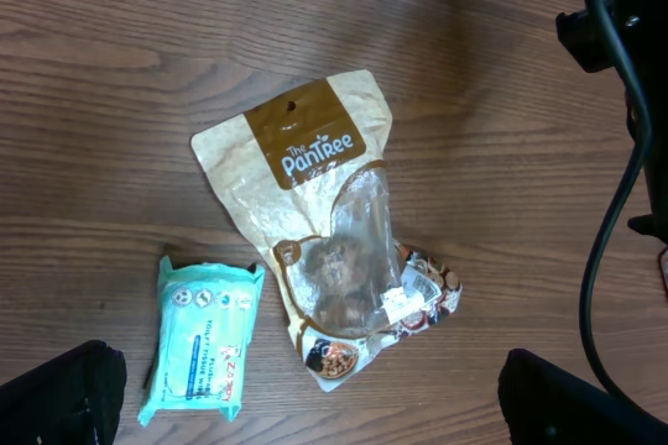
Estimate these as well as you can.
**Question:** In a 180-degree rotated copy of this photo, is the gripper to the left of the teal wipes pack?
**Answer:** yes

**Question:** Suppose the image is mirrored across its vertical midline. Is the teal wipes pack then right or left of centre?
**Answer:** right

